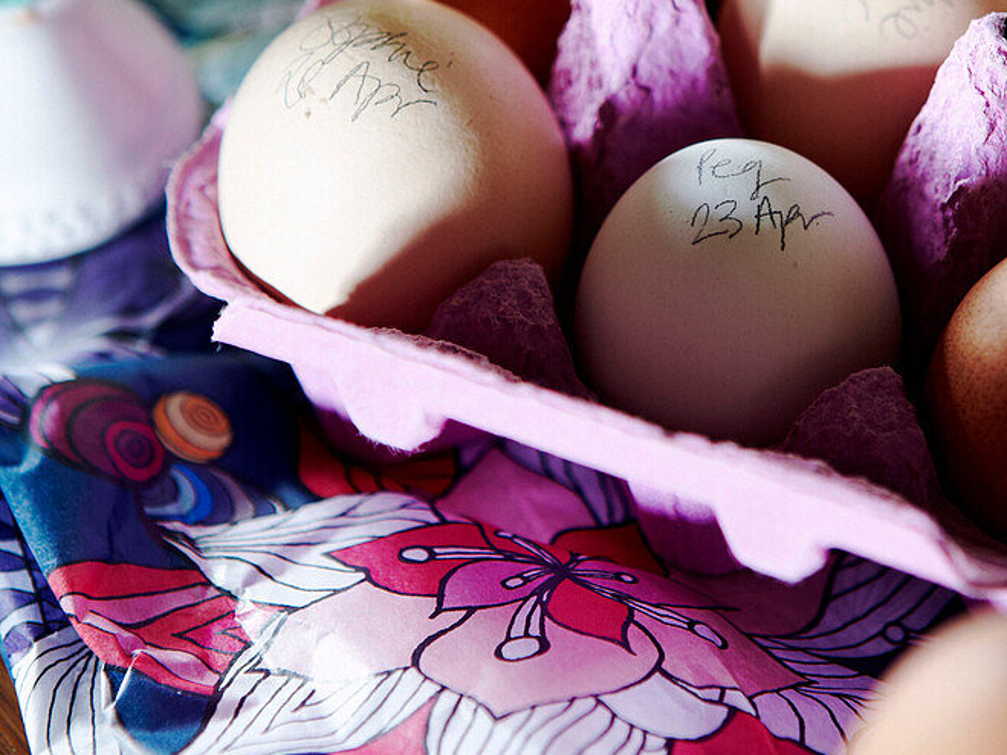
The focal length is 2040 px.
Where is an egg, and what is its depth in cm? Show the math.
Pixel: (388, 162)
Opposite edges: (217, 176), (563, 149)
Apparent span = sqrt((563 - 217)**2 + (176 - 149)**2) = 347 px
Real span ~ 4.5 cm
Depth = focal length * real span / apparent span = 2040 * 4.5 / 347 = 26.5 cm
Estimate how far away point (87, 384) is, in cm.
28.3
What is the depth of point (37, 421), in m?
0.276
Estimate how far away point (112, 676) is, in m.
0.253
